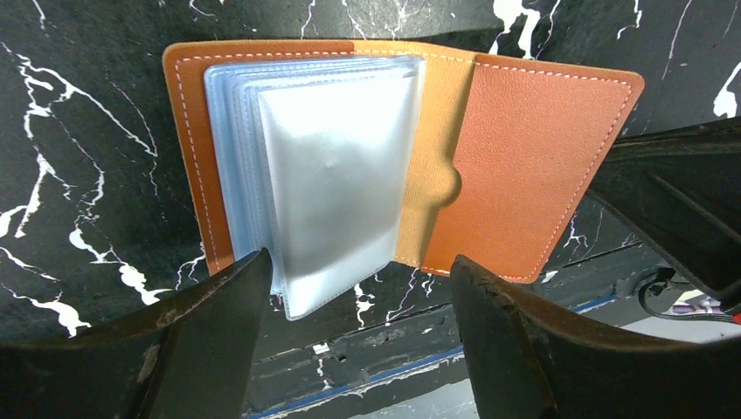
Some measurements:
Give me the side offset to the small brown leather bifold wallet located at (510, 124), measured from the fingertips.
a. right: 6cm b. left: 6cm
a. right: 6cm
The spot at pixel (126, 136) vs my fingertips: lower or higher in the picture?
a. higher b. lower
a. higher
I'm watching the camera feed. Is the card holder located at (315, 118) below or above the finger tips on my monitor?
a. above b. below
a. above
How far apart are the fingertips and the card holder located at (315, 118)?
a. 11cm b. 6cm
b. 6cm
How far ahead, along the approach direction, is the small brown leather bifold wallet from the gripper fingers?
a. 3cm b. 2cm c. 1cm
a. 3cm
